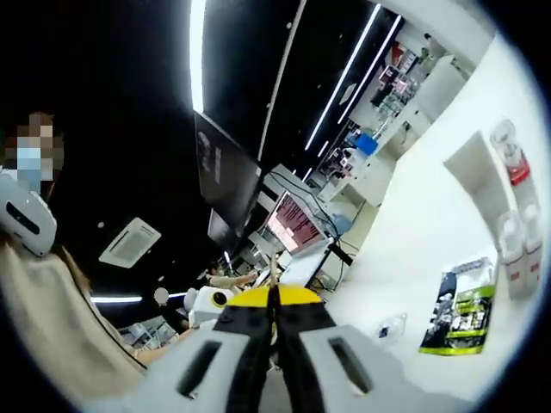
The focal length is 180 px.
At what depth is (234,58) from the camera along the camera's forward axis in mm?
1627

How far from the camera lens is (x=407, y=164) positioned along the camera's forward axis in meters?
0.72

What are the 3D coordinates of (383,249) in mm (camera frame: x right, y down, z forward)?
(336, 134, 470)

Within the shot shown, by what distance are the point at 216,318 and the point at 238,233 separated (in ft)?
2.51

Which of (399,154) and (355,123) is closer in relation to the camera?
(399,154)

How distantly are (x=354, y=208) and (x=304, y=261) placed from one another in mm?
3455

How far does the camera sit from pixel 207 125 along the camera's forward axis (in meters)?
0.52

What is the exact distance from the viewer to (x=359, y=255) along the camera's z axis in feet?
1.95

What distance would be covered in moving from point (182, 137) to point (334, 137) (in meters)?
4.99

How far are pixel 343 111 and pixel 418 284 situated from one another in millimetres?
6415

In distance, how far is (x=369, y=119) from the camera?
4848 mm

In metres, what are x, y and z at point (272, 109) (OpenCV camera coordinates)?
(-0.029, -1.760, 2.987)

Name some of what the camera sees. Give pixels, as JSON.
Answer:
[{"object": "white box", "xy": [478, 172]}]

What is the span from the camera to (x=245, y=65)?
1.84m

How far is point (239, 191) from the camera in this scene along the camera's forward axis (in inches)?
25.19

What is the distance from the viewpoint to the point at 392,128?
2099 mm

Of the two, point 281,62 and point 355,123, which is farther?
point 355,123
